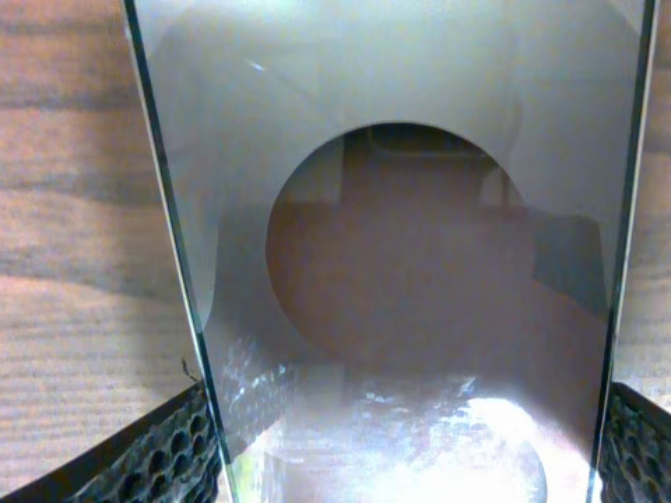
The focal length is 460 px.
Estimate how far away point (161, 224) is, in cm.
8.4
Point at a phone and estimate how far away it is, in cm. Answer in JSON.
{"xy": [394, 139], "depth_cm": 7.9}
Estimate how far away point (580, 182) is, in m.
0.082
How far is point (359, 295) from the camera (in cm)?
8.7
